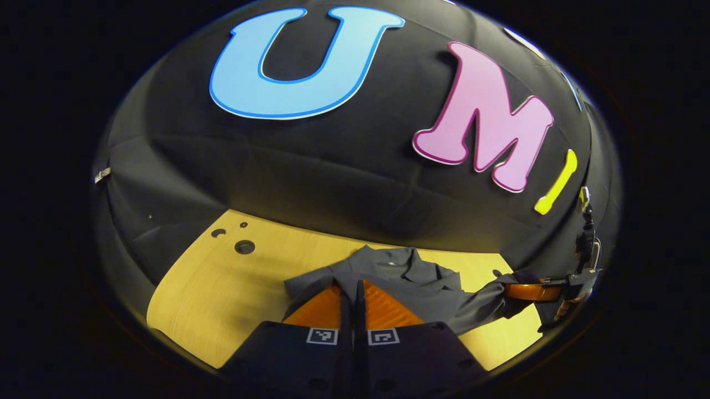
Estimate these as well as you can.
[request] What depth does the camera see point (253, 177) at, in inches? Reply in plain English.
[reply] The range from the camera to point (253, 177) is 13.3 in.
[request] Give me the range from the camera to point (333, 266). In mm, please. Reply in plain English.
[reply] The camera sees point (333, 266) at a depth of 385 mm.
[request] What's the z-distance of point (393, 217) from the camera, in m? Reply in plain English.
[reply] The distance from the camera to point (393, 217) is 0.414 m.
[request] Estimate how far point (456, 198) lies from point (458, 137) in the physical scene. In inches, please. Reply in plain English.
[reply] Measured point to point, point (458, 137) and point (456, 198) are 6.6 in apart.
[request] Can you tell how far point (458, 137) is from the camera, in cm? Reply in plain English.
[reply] From the viewpoint of this photo, point (458, 137) is 24.5 cm away.
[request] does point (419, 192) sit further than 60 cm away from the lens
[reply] No.
